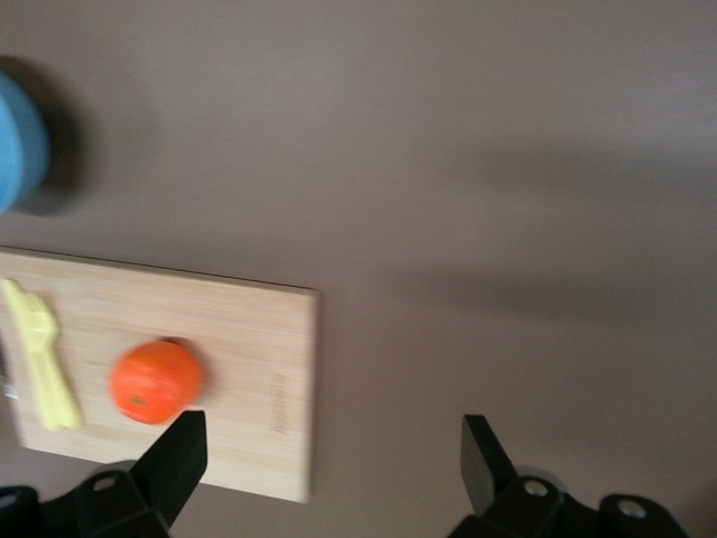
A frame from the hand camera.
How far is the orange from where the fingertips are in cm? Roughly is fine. 26 cm
